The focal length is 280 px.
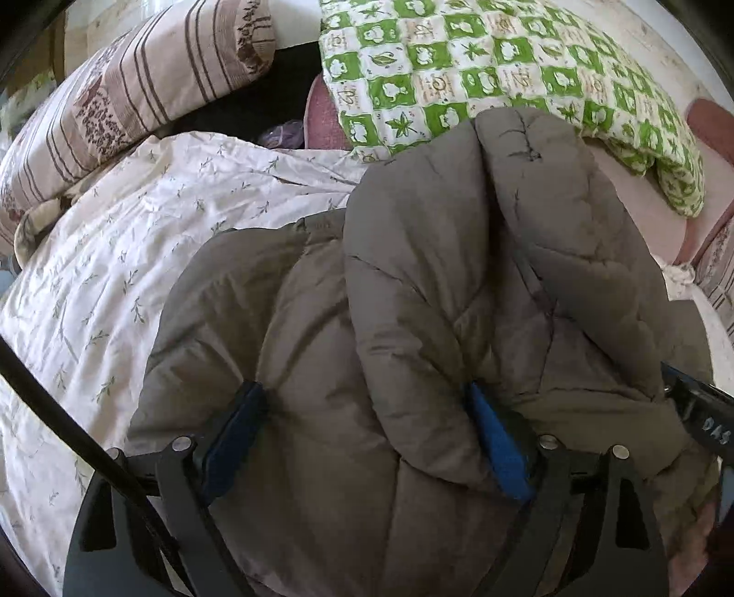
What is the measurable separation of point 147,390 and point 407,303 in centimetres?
11.5

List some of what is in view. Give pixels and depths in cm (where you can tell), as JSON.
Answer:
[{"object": "green-and-white checked quilt", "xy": [505, 69]}, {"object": "striped pillow", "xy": [138, 87]}, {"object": "white leaf-print sheet", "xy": [115, 257]}, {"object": "grey-brown quilted puffer jacket", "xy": [413, 285], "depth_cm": 10.6}]

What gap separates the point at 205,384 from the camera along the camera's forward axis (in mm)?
100

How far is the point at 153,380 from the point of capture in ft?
0.304

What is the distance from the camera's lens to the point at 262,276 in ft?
0.427

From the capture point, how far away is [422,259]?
0.109 m

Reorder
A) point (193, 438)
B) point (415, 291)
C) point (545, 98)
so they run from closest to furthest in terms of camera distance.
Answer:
point (193, 438) < point (415, 291) < point (545, 98)

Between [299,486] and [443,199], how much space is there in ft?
0.427

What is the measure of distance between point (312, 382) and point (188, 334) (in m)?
0.061

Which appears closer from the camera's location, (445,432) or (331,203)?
(445,432)

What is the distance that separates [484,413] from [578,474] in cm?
4.2

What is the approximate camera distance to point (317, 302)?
123 mm

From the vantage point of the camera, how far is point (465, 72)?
0.196 metres

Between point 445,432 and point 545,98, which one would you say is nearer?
point 445,432

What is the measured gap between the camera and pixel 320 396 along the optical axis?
105 millimetres

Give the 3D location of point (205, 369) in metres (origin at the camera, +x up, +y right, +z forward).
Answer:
(-0.027, -0.067, 0.104)

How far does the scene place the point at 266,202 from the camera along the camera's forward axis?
0.915 feet

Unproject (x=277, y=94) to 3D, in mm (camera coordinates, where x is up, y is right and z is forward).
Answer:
(317, -132, 322)
